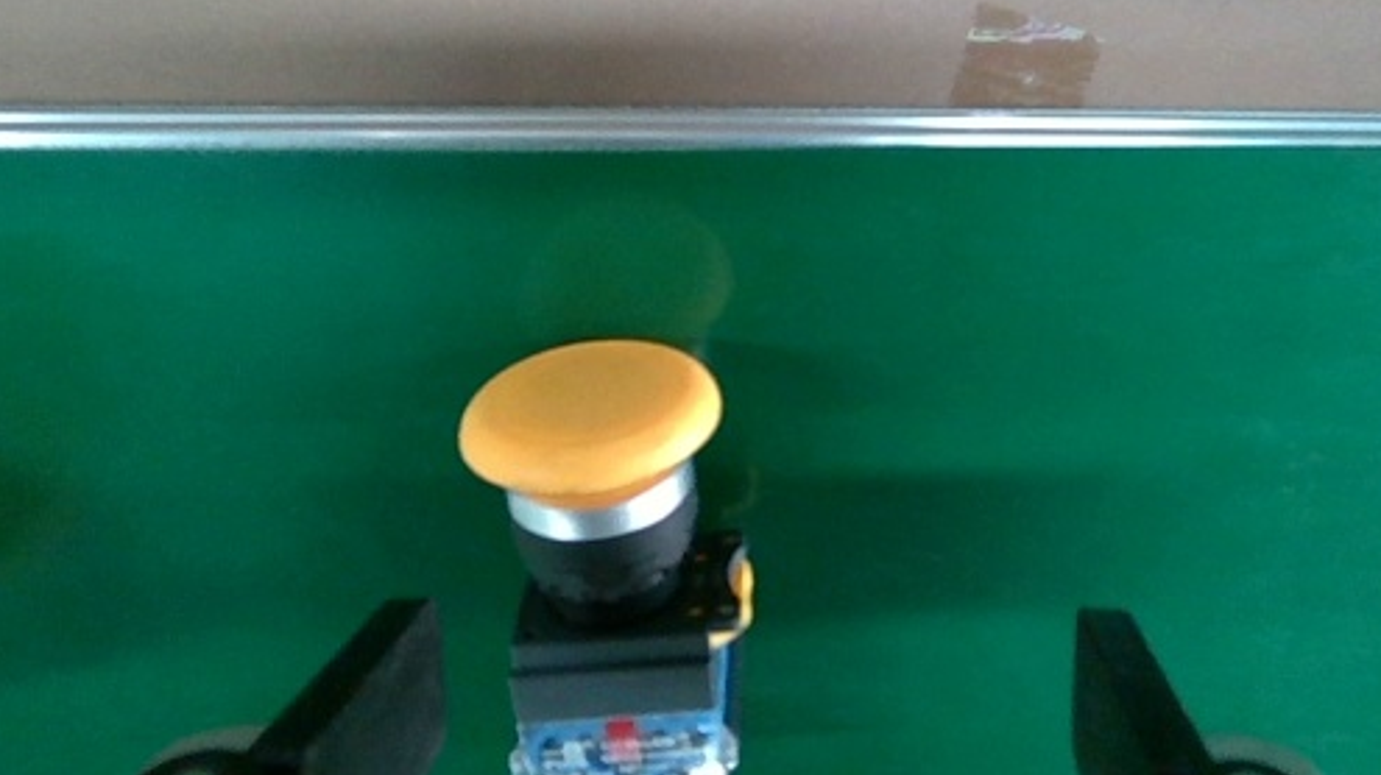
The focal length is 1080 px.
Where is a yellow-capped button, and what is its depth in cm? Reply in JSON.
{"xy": [587, 422], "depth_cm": 16.1}
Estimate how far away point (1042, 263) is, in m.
0.181
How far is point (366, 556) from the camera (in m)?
0.190
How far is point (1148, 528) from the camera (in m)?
0.196
